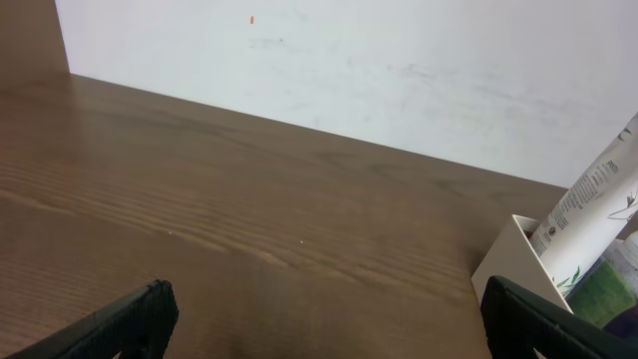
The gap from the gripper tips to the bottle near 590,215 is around two hundred forty-nine millimetres.
